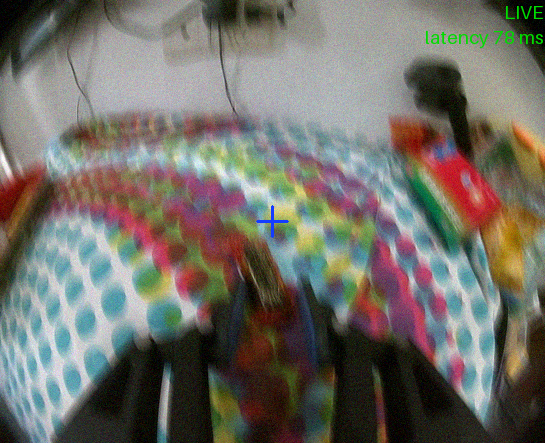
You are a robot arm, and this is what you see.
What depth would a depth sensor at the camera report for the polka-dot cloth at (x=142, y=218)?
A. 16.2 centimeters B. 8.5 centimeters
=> A. 16.2 centimeters
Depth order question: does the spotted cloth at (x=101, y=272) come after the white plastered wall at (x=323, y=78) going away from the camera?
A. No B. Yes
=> A. No
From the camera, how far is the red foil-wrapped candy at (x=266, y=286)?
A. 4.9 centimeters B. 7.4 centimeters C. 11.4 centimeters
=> C. 11.4 centimeters
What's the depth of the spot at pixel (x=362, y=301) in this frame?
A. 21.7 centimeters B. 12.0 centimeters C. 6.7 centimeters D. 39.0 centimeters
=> B. 12.0 centimeters
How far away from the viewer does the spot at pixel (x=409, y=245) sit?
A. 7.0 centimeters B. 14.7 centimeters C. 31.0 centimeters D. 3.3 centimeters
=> B. 14.7 centimeters
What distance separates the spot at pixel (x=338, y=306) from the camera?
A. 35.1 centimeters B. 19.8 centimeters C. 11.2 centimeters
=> C. 11.2 centimeters
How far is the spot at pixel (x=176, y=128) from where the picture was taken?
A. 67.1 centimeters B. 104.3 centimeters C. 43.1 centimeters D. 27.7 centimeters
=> D. 27.7 centimeters
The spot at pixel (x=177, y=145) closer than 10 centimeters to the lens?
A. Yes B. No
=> B. No
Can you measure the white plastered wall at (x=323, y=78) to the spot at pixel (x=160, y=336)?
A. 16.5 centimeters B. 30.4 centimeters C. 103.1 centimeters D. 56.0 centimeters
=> B. 30.4 centimeters
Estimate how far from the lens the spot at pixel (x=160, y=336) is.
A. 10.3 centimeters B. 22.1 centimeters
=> A. 10.3 centimeters
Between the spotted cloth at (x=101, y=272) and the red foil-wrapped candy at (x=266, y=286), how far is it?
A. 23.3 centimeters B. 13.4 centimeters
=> B. 13.4 centimeters
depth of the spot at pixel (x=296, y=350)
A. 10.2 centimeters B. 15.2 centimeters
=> A. 10.2 centimeters
